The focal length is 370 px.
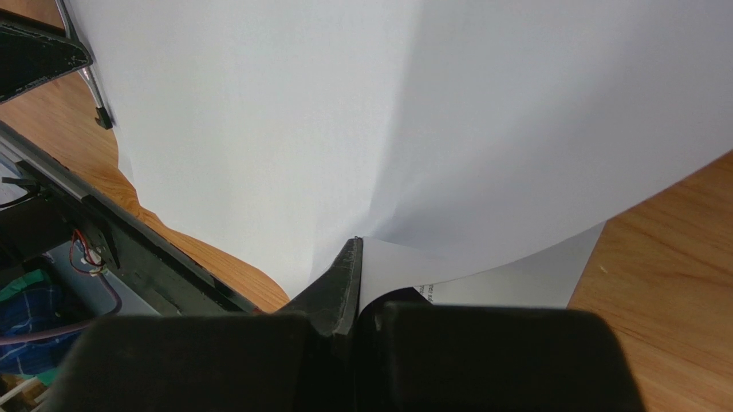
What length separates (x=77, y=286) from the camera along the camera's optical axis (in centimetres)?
69.7

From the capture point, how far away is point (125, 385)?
0.099ft

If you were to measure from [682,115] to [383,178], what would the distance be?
0.316ft

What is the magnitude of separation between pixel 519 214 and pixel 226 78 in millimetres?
147

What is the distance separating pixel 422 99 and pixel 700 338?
0.386ft

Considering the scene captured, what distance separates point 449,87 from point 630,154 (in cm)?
5.6

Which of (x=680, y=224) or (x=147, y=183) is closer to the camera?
(x=680, y=224)

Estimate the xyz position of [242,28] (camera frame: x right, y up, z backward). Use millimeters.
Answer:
(-52, 76, -159)

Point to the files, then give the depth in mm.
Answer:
(345, 111), 151 mm

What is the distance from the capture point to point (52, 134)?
37.0 cm

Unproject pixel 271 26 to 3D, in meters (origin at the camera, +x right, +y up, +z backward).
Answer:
(-0.037, 0.073, -0.150)

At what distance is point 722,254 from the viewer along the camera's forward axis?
0.335 feet

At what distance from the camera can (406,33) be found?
0.397ft

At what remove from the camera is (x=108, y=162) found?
32.3cm

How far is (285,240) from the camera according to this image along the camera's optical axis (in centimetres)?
22.3

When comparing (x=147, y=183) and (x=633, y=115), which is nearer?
(x=633, y=115)

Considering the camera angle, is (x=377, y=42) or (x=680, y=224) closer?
(x=680, y=224)

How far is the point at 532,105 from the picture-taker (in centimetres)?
11.1
